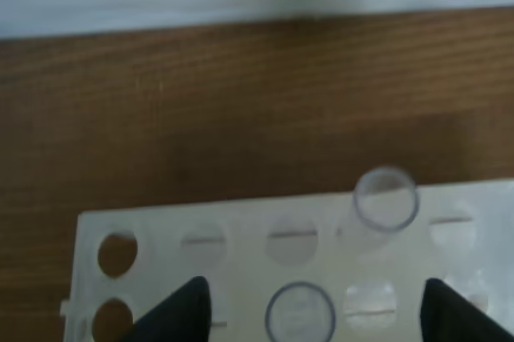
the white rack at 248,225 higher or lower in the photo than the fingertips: Higher.
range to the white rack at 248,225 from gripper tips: 49 mm.
